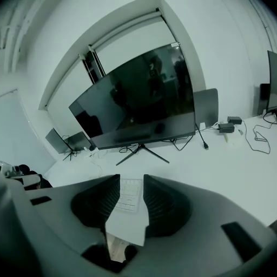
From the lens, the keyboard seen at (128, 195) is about 31 centimeters away.
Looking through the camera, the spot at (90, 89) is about 29 centimeters away.
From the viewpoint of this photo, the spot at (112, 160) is 56 centimeters away.
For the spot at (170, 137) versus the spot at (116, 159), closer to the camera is the spot at (170, 137).
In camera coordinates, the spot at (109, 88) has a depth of 28 centimeters.
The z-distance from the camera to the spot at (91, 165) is 60 centimeters.
